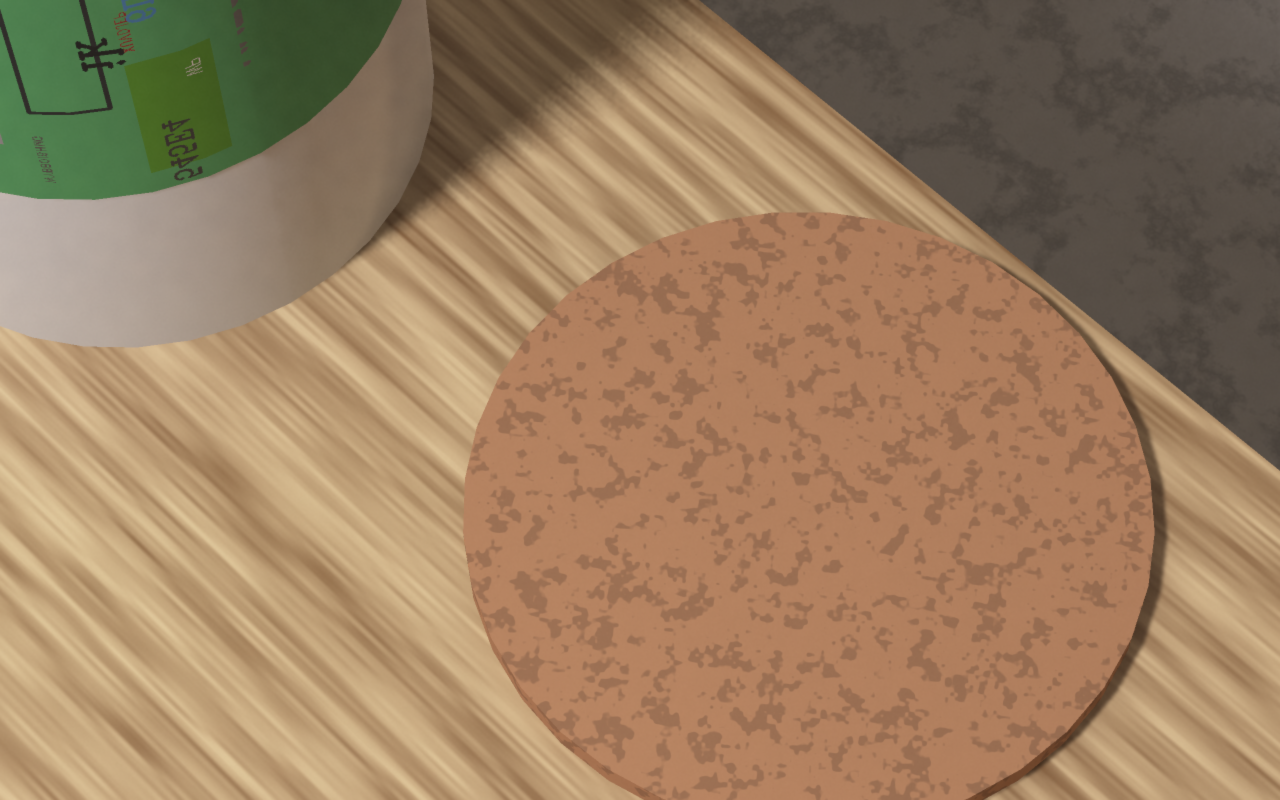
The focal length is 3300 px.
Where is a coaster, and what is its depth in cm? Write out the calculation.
Pixel: (808, 517)
Opposite edges: (464, 506), (1152, 506)
Apparent size = 1152 - 464 = 688 px
Physical size ≈ 9.5 cm
Distance = focal length · physical size / apparent size = 3300 · 9.5 / 688 = 45.6 cm
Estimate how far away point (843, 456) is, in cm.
45.9
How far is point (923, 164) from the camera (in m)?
1.593
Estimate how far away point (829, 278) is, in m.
0.473
